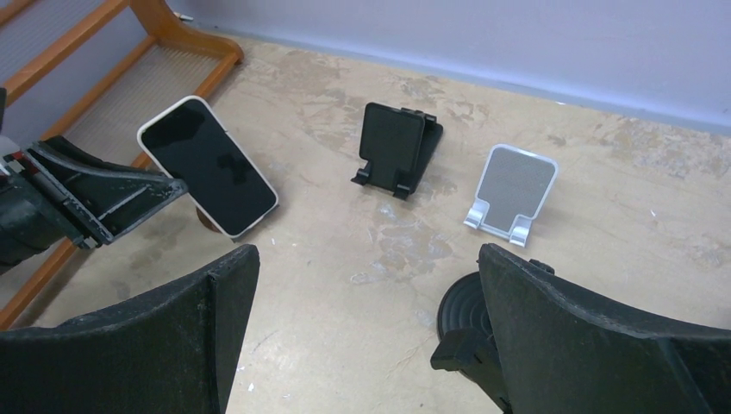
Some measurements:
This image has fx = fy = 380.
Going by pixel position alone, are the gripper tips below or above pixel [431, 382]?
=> above
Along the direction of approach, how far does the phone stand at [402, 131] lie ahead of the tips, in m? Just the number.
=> 0.237
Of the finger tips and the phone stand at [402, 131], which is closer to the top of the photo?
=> the phone stand at [402, 131]
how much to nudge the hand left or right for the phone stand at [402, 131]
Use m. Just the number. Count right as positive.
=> 0.033
